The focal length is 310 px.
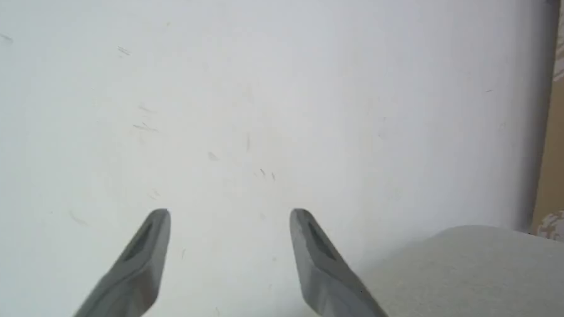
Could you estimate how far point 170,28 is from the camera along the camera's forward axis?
1.331 ft

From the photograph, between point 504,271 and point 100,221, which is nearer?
point 100,221

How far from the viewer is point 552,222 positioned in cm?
93.1

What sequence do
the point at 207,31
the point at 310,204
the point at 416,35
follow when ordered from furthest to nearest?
the point at 416,35, the point at 310,204, the point at 207,31

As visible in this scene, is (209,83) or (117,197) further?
(209,83)

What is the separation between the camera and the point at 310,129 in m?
0.55

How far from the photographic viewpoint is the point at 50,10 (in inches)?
12.85

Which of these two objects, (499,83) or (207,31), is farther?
(499,83)

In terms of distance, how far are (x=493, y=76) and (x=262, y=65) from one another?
0.65 meters

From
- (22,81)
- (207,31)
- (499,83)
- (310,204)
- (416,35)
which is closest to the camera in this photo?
(22,81)

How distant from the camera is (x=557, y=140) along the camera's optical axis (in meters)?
0.90

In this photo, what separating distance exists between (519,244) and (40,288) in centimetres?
74.6

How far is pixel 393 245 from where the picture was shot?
2.407 feet

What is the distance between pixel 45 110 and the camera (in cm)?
33.0

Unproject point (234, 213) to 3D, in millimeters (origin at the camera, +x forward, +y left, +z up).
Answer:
(490, 76, -90)

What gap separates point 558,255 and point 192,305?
58.5cm

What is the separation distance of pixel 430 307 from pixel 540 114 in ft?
2.88

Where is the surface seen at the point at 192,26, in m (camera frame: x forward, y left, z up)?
(0.421, 0.124, 0.183)

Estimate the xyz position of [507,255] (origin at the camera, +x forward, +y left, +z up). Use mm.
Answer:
(532, -365, -159)

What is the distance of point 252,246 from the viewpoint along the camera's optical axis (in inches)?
20.40

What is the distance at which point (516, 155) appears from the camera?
3.150 ft

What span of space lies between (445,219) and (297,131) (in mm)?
514

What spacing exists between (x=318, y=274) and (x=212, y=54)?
418 millimetres
